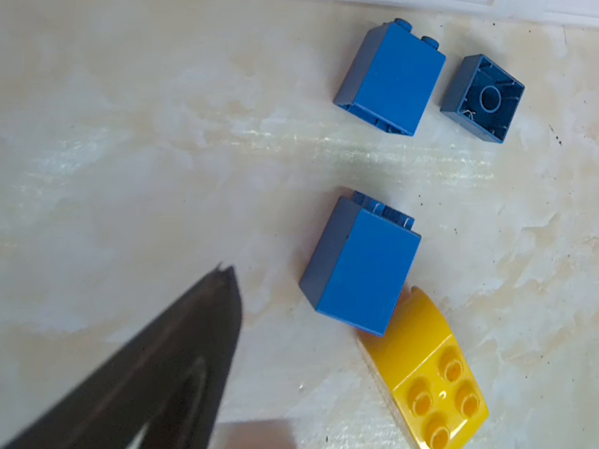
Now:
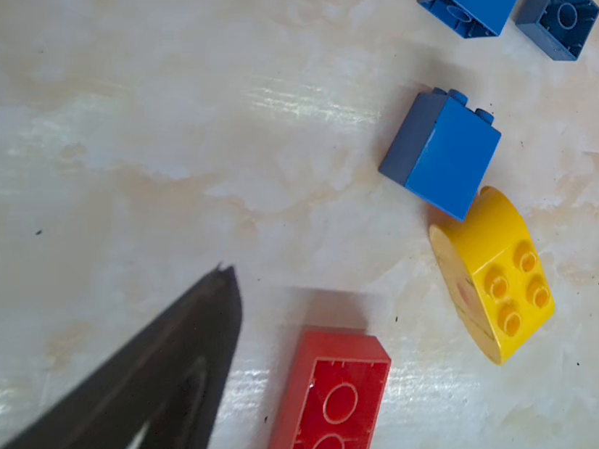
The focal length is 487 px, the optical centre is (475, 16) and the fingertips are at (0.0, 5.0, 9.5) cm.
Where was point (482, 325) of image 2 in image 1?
[413, 440]
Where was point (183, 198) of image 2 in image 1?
[80, 350]
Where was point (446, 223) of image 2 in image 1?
[366, 338]
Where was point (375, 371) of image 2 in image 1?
out of view
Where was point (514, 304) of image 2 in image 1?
[441, 416]
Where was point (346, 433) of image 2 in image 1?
out of view
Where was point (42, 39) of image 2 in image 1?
out of view
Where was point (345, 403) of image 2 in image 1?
out of view
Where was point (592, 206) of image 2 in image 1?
[535, 282]
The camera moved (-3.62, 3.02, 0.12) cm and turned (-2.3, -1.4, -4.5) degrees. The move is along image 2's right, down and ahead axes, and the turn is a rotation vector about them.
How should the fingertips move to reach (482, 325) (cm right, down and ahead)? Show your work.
In image 1: (413, 440)
Lens distortion: small
Corrected for the turn = (413, 440) rotated by (2.3, 1.4, 4.5) degrees = (396, 400)
Disparity in x = 396 - 482 = -86 px
Pixels from centre = 396 - 475 = -79 px
Depth = (focal length * move right - pixels from centre * move ahead) / disparity = (487 * (-3.62) - (-79) * 0.12) / (-86) = (-1762.94 - (-9.48)) / (-86) = -1753.46 / (-86) = 20.4 cm
Right of the camera ≈ 0.3 cm
Down from the camera ≈ 12.2 cm
From the fingertips = (right, down, depth) - fingertips = (0.3, 12.2, 20.4) - (0.0, 5.0, 9.5) = (0.3, 7.2, 10.9) cm
Is that point where the fingertips would close? no
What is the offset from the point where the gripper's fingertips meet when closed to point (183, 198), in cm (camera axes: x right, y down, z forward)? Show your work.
In image 1: (80, 350)
Lens distortion: small
Corrected for the turn = (80, 350) rotated by (2.3, 1.4, 4.5) degrees = (86, 286)
Disparity in x = 86 - 183 = -97 px
Pixels from centre = 86 - 475 = -389 px
Depth = (focal length * move right - pixels from centre * move ahead) / disparity = (487 * (-3.62) - (-389) * 0.12) / (-97) = (-1762.94 - (-46.68)) / (-97) = -1716.26 / (-97) = 17.7 cm
Right of the camera ≈ -10.7 cm
Down from the camera ≈ 6.2 cm
From the fingertips = (right, down, depth) - fingertips = (-10.7, 6.2, 17.7) - (0.0, 5.0, 9.5) = (-10.7, 1.2, 8.2) cm
Is that point where the fingertips would close? no
